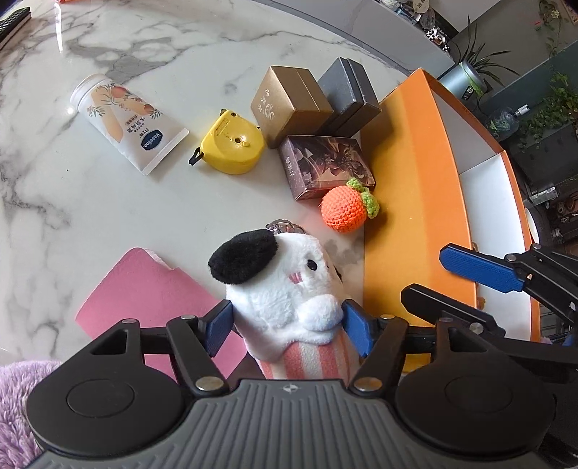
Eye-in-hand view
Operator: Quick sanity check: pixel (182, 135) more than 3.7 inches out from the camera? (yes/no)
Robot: Yes
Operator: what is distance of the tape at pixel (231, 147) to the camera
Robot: About 20.6 centimeters
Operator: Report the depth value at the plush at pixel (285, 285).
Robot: About 13.2 centimeters
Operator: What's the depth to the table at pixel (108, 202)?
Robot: About 16.9 centimeters
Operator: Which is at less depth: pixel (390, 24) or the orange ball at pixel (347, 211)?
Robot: The orange ball at pixel (347, 211)
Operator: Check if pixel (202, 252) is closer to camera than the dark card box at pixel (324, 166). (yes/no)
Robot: Yes
